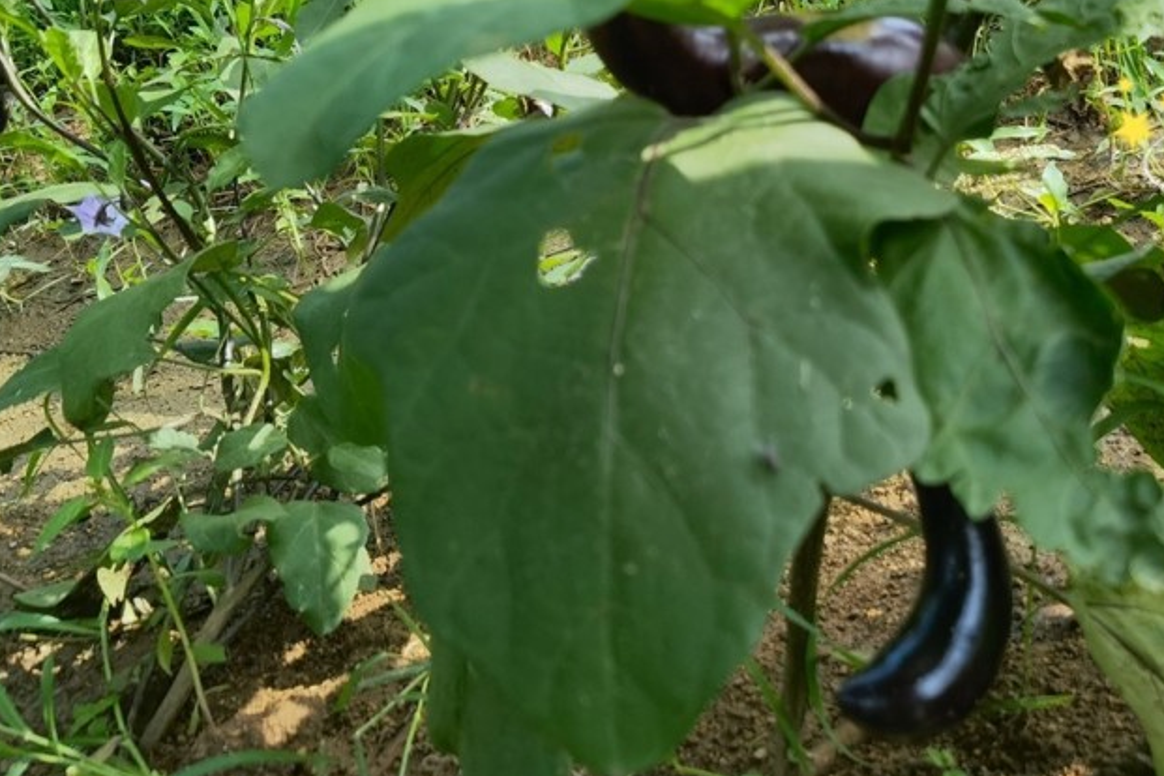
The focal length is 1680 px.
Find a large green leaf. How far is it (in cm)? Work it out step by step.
Pixel: (632, 402)
Endpoints: (514, 711), (750, 104)
Apparent size = √((750 − 514)² + (711 − 104)²) = 651 px
True size ≈ 19.4 cm
Distance = focal length × true size / apparent size = 1680 × 19.4 / 651 = 50.1 cm
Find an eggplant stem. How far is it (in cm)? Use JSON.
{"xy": [799, 666], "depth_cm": 71.6}
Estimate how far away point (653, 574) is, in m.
0.487
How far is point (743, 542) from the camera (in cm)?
48.7
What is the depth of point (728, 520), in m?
0.489
